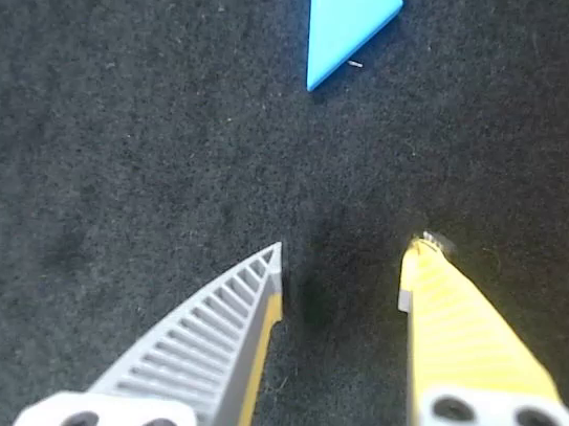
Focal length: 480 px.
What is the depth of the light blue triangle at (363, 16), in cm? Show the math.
Actual size ≈ 2.3 cm
Edge pixels: (310, 14), (392, 18)
Size in pixels = √((392 − 310)² + (18 − 14)²) = 82 px
Distance from the camera = focal length × actual size ÷ size in pixels = 480 × 2.3 ÷ 82 = 13.5 cm
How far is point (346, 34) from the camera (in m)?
0.132
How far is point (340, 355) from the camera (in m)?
0.139
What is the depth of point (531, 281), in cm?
13.7
